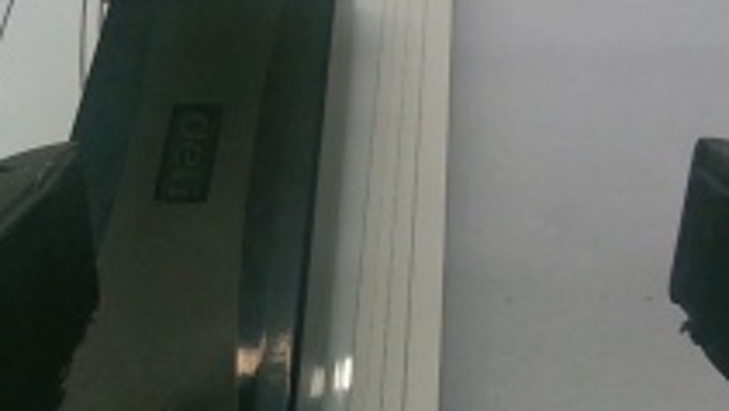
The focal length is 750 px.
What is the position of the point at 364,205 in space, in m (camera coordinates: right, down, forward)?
(0.000, 0.000, 0.163)

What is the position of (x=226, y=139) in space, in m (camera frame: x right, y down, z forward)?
(-0.026, -0.012, 0.141)

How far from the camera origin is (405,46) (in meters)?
0.183

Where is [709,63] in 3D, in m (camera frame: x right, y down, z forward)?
(0.083, -0.034, 0.184)

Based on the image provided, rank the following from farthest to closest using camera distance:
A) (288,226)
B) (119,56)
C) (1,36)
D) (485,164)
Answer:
(1,36) → (485,164) → (119,56) → (288,226)

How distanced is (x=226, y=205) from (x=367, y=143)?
0.046 m

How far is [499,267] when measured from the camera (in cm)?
16.1

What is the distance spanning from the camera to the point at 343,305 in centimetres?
15.2

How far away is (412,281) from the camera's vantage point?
0.153 meters

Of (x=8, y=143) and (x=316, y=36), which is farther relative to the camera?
(x=8, y=143)

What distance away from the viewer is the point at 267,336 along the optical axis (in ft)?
0.409

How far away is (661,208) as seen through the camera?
6.52 inches

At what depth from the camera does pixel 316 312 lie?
0.447 feet

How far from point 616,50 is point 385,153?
0.220 feet

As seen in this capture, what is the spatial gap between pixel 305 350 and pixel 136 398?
0.029m

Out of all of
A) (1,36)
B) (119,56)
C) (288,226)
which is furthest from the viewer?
(1,36)

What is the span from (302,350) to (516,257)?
58mm

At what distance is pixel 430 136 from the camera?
0.169 m

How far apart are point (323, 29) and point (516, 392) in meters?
0.081

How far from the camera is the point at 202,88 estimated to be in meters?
0.147

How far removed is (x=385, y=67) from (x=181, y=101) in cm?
5.5

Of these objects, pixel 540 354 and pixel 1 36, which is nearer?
pixel 540 354

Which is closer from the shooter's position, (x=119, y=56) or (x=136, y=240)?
(x=136, y=240)
